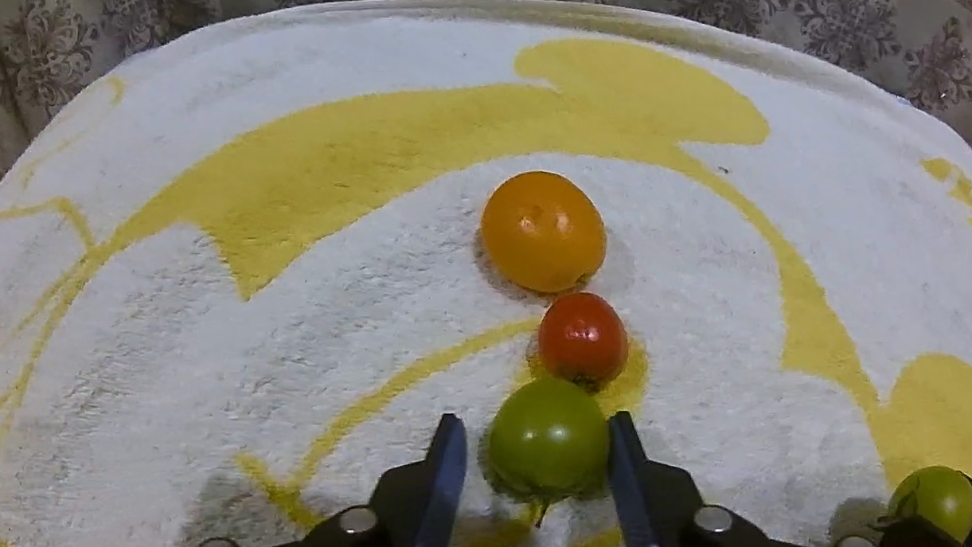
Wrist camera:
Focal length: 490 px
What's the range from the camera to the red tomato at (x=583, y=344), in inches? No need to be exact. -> The depth is 5 in.
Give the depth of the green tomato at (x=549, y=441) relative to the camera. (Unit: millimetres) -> Somewhere near 108 mm.
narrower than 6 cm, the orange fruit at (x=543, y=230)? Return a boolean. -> True
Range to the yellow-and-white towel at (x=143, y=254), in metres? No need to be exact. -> 0.14 m from the camera.
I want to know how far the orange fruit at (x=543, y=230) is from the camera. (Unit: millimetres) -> The orange fruit at (x=543, y=230) sits about 147 mm away.
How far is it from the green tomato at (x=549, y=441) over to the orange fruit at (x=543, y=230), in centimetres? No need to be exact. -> Approximately 7 cm.
